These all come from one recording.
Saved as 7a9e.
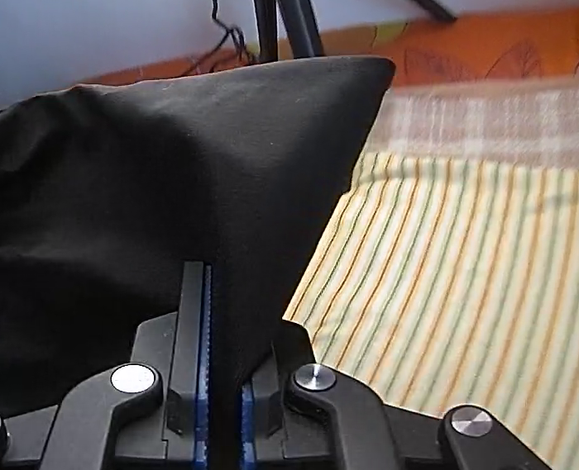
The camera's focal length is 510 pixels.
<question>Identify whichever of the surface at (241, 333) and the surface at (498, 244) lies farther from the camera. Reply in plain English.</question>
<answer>Measured from the camera, the farther of the surface at (241, 333) and the surface at (498, 244) is the surface at (498, 244).</answer>
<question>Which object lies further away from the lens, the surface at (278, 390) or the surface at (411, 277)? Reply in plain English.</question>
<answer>As for the surface at (278, 390) and the surface at (411, 277), the farther away is the surface at (411, 277).</answer>
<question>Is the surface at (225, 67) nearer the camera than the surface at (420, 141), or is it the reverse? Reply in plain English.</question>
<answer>Looking at the surface at (225, 67) and the surface at (420, 141), the camera sits closer to the surface at (420, 141).</answer>
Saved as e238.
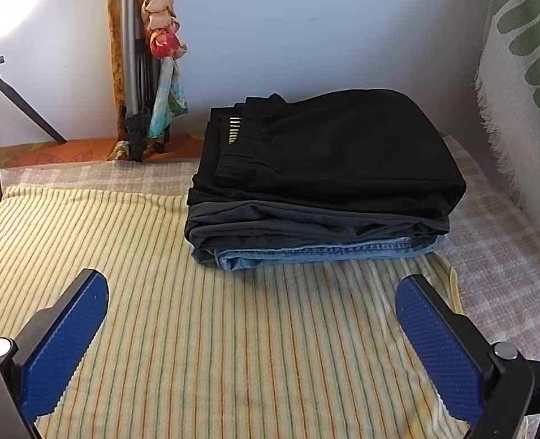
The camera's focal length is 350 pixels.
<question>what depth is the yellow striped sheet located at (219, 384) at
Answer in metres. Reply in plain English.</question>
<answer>From the look of it, the yellow striped sheet located at (219, 384) is 0.233 meters from the camera.</answer>
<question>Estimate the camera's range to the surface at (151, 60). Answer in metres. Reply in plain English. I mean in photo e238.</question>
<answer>From the look of it, the surface at (151, 60) is 0.382 meters from the camera.</answer>
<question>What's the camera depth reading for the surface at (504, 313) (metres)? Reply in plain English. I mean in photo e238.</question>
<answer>The scene depth at the surface at (504, 313) is 0.282 meters.</answer>
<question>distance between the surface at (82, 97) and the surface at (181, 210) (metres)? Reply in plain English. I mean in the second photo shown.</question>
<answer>The 3D distance between the surface at (82, 97) and the surface at (181, 210) comes to 0.266 meters.</answer>
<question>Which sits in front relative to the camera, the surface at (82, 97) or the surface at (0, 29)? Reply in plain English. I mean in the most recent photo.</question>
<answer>Looking at the surface at (82, 97) and the surface at (0, 29), the camera sits closer to the surface at (0, 29).</answer>
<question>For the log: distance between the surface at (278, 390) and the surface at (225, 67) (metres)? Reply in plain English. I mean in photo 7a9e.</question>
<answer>The surface at (225, 67) lies at a distance from the surface at (278, 390) of about 0.425 meters.</answer>
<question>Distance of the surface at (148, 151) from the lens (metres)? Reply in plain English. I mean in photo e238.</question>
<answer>The z-distance from the camera to the surface at (148, 151) is 0.466 meters.</answer>
